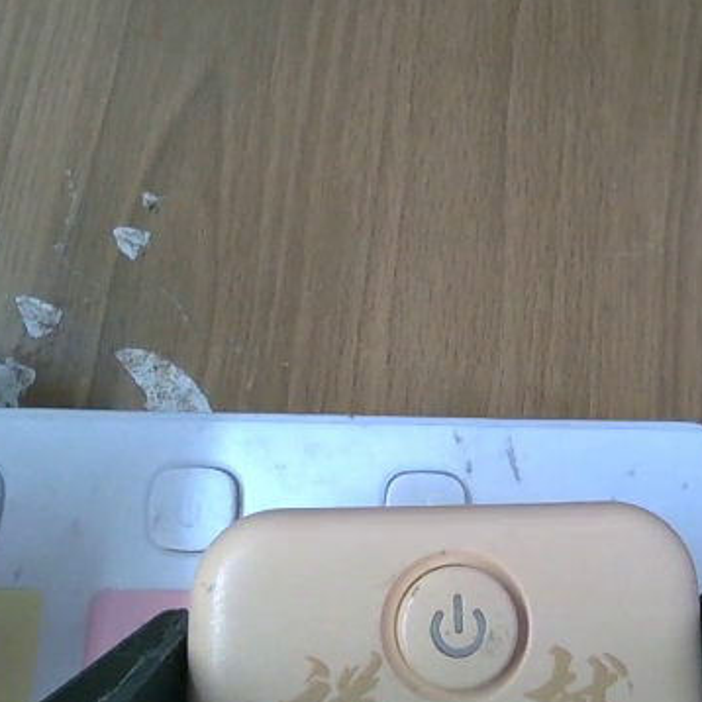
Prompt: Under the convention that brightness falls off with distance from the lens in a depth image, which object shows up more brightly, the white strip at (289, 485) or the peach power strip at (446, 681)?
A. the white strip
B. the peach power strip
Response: B.

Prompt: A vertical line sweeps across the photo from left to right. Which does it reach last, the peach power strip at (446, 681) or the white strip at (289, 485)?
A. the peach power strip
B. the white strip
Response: A.

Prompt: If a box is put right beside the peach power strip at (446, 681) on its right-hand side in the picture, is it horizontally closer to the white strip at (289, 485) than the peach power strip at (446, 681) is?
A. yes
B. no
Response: B.

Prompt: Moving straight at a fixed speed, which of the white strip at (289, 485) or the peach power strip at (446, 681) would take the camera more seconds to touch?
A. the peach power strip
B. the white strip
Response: B.

